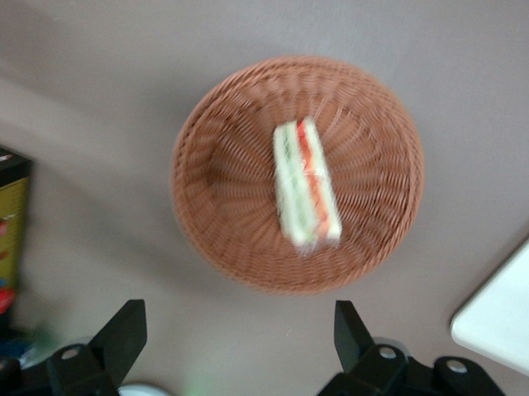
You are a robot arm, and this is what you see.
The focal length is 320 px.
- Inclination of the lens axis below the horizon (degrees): 68
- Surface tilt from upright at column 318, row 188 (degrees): 40
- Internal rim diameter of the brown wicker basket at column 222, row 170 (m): 0.276
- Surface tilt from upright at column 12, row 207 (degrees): 5
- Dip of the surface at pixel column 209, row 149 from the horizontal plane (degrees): 62
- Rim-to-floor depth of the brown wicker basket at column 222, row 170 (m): 0.045
